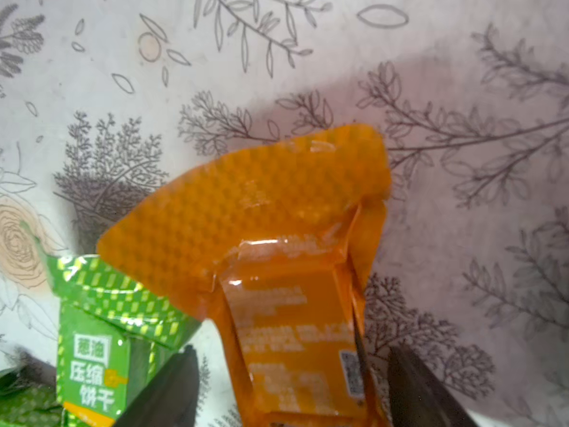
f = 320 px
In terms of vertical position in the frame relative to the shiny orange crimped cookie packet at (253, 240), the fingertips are further down.
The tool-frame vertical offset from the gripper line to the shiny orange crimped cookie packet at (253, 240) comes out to 3.9 centimeters up.
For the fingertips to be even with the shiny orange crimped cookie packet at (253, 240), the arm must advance 0.8 centimeters.
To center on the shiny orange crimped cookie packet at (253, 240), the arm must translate left.
